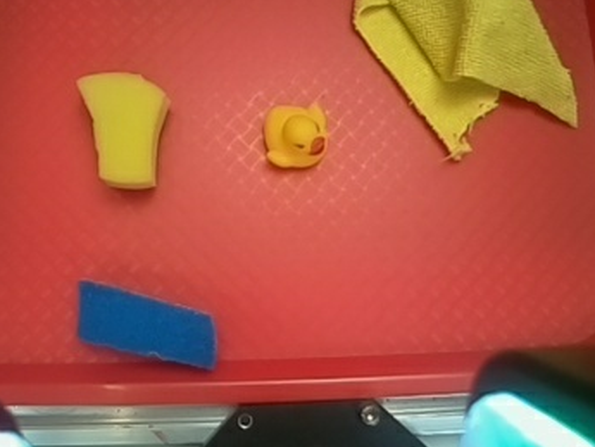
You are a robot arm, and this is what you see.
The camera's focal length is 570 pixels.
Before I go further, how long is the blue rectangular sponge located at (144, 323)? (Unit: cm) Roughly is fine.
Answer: 7
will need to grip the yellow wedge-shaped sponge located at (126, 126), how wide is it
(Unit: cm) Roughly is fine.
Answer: 3
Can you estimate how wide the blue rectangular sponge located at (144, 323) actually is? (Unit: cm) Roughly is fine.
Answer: 3
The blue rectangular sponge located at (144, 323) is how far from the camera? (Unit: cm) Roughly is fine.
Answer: 27
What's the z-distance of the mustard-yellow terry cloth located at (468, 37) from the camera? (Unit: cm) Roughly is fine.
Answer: 27
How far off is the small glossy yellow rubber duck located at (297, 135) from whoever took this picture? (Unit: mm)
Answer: 276
